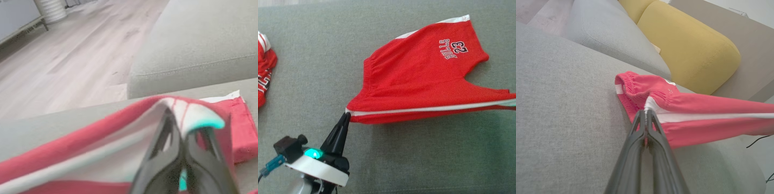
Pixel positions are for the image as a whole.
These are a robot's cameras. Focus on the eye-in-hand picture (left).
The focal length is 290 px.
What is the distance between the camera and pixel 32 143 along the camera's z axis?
1.689ft

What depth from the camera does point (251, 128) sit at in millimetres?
321

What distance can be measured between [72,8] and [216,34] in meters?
3.699

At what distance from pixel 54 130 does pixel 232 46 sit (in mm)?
415

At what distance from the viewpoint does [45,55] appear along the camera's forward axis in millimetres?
2480

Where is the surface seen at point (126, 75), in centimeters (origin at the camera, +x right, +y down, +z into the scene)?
(-1.1, -12.0, 161.9)

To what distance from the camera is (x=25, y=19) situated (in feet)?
10.088

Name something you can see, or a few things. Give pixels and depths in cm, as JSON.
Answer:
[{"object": "wood floor", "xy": [69, 54], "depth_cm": 232.8}]

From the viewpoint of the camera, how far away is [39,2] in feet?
11.026

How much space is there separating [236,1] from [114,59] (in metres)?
1.120

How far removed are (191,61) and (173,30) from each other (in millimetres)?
194

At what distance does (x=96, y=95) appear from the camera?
1.523 metres

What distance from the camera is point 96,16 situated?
3.223 meters

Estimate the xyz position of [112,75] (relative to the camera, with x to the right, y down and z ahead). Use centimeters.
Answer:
(-8.6, -11.9, 166.8)

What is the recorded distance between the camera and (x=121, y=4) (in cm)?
337.9
